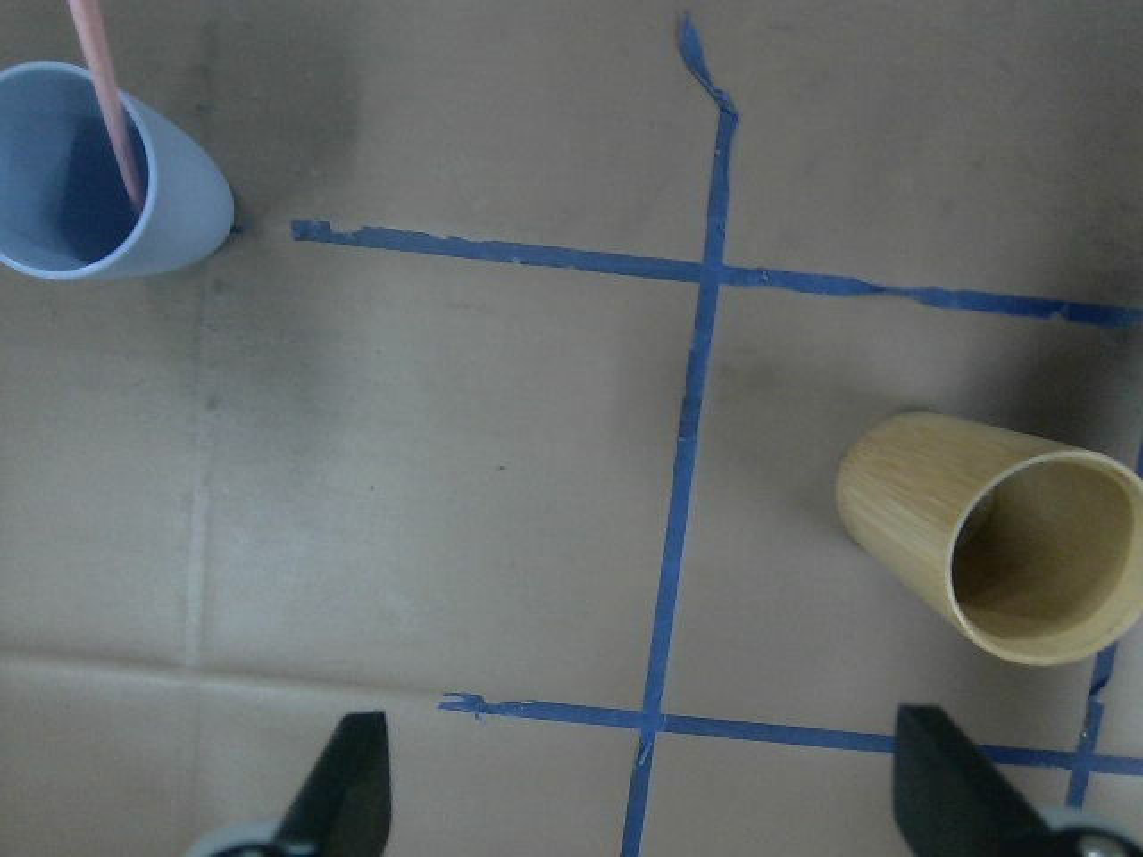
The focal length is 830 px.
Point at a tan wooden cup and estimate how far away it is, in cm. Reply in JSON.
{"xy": [992, 536], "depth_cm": 40.5}
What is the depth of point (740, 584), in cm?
43.3
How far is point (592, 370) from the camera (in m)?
0.418
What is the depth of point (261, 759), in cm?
44.8
